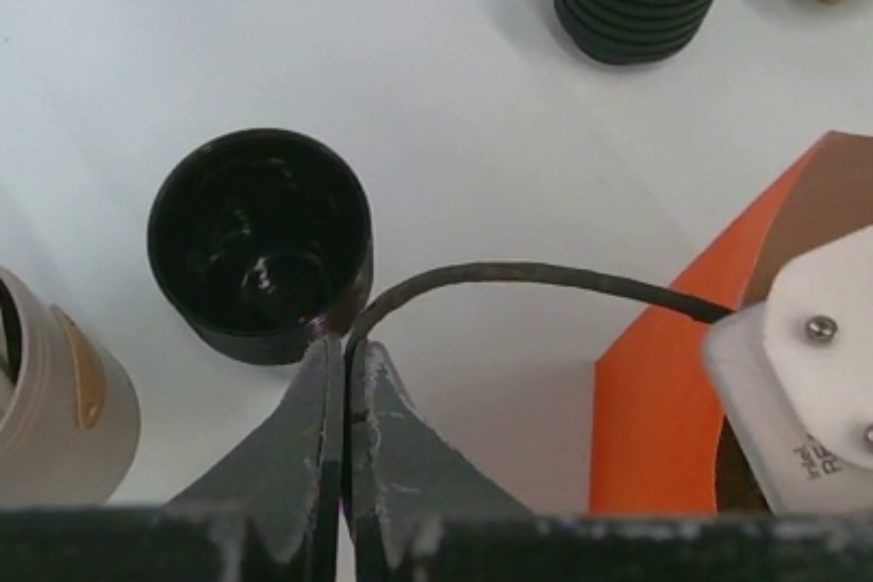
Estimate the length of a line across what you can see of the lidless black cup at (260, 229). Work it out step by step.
True size ≈ 9.7 cm
Opposite edges: (260, 131), (260, 363)
Size in the image = 363 − 131 = 232 px
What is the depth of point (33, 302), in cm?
32.9
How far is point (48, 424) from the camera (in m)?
0.333
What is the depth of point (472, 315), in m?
0.466
